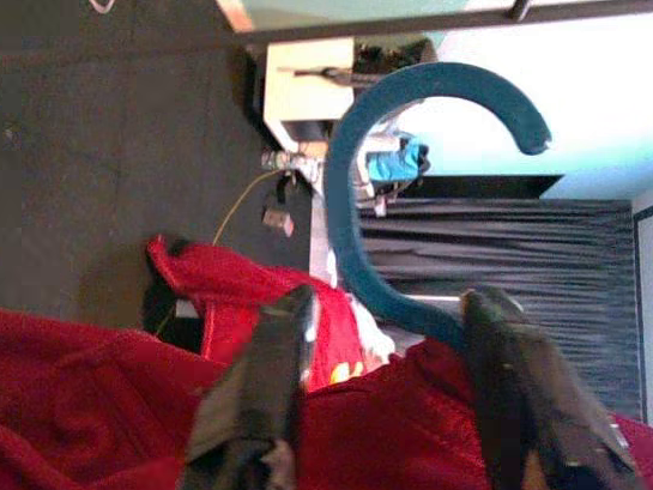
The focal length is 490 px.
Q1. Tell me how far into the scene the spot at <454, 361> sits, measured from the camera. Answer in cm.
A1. Roughly 9 centimeters.

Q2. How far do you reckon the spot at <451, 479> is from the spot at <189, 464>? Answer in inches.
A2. Roughly 2 inches.

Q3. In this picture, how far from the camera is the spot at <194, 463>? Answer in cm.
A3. Roughly 7 centimeters.

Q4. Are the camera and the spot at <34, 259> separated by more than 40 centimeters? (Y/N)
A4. Y.

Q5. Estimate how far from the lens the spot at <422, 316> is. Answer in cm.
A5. Roughly 10 centimeters.

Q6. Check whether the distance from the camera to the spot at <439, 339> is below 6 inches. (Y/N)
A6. Y.

